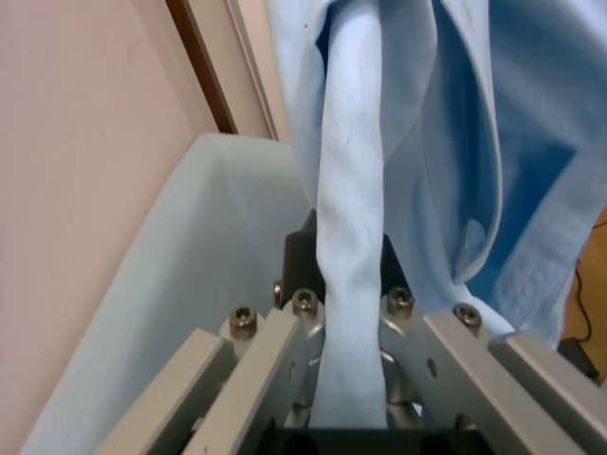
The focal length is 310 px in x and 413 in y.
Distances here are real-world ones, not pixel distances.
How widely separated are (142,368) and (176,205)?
26.6 centimetres

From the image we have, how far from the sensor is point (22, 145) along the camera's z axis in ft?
1.523

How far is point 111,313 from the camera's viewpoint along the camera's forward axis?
52.3cm

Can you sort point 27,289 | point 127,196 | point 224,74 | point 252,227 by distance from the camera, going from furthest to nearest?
1. point 224,74
2. point 252,227
3. point 127,196
4. point 27,289

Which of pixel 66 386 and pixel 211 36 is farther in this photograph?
pixel 211 36

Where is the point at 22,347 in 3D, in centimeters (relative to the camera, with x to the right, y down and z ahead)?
(-40.1, 12.7, 44.3)

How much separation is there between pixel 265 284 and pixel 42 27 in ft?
2.004

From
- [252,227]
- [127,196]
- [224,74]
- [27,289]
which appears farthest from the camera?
[224,74]

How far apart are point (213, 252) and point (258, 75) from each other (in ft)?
2.204

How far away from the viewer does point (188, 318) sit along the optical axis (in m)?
0.590

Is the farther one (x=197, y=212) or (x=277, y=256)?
(x=277, y=256)

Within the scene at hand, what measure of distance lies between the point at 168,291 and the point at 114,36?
16.67 inches

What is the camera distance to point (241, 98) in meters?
1.143

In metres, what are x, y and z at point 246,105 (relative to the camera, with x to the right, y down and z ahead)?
(-0.206, -0.359, 1.180)

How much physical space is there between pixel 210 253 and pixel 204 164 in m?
0.169

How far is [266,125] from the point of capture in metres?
1.308

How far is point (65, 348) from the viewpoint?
1.640 ft

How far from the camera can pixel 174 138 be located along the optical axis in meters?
0.791

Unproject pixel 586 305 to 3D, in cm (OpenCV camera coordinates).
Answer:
(93.9, 18.4, 99.7)

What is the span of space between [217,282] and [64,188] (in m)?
0.306

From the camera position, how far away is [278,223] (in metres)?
0.815

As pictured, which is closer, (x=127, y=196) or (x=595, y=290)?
(x=127, y=196)

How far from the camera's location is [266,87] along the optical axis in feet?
3.836
